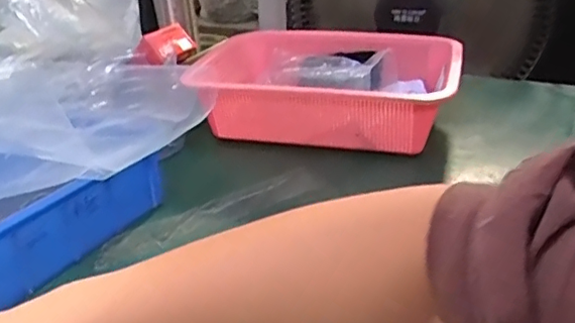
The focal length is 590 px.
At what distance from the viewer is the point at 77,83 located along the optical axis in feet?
2.13

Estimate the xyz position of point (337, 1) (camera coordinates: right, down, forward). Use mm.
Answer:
(101, -323, 1193)

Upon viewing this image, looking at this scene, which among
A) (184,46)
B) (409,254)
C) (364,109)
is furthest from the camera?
(184,46)

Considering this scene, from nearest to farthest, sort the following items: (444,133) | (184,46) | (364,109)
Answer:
1. (364,109)
2. (444,133)
3. (184,46)

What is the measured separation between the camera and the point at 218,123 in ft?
2.17

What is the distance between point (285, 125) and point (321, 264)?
14.32 inches

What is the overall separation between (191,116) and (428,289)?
0.32 m

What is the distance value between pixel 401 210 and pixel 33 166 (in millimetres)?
342

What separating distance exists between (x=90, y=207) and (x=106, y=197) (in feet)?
0.06

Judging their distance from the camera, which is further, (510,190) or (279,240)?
(279,240)

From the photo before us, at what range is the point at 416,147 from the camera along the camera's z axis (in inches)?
24.30

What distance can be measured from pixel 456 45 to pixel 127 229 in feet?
1.42

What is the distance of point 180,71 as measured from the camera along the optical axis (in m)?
0.62

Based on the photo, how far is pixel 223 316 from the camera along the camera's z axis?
0.960 feet

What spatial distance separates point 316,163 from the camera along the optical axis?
64.1 cm

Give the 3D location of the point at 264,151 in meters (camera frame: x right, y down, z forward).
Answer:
(-0.026, -0.011, 0.671)

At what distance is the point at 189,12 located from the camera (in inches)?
31.12

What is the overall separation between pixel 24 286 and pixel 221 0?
1610 millimetres

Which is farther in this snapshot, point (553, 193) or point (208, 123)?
point (208, 123)

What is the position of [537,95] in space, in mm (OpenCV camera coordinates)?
(330, -87, 780)

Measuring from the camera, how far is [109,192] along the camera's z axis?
1.645 ft

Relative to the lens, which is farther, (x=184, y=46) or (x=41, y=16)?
(x=184, y=46)

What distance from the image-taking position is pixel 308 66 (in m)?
0.74
